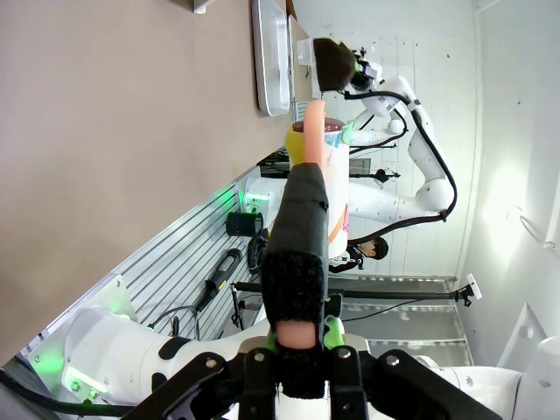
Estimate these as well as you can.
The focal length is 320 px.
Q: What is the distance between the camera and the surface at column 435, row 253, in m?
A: 4.164
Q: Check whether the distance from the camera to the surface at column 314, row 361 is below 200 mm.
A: Yep
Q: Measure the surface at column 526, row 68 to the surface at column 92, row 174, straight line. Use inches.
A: 135.7
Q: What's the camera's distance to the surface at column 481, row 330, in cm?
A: 305.3
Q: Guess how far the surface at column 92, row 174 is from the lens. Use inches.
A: 11.5
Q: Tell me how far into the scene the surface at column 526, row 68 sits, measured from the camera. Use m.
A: 2.153
